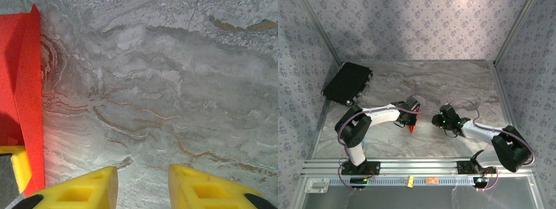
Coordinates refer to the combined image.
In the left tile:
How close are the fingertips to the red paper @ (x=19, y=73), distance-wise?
Approx. 0.150 meters

